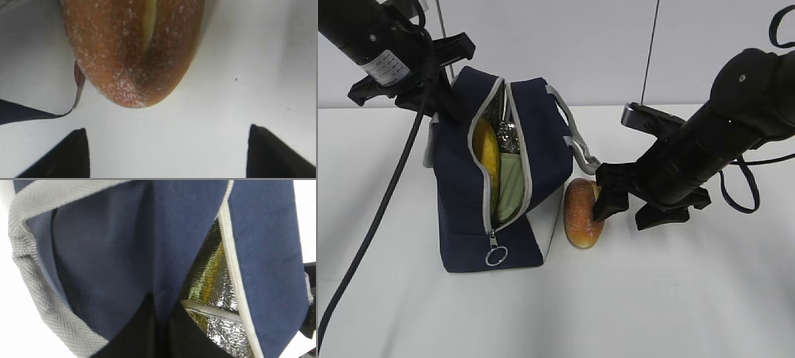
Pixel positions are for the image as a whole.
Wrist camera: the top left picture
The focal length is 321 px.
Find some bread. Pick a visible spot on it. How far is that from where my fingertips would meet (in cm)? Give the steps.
Where the fingertips would meet: at (167, 150), depth ≈ 12.1 cm
Bread: at (136, 16), depth ≈ 13.1 cm
Ahead = object depth − fingertip depth = 13.1 − 12.1 = 1.0 cm
Right of the fingertips ≈ -1.2 cm
Down from the fingertips ≈ -5.3 cm
Total distance = √(ahead² + right² + down²) = √(1.0² + (-1.2)² + (-5.3)²) = 5.5 cm
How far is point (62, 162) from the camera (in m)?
0.09
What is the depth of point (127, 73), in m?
0.14
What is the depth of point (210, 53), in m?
0.18
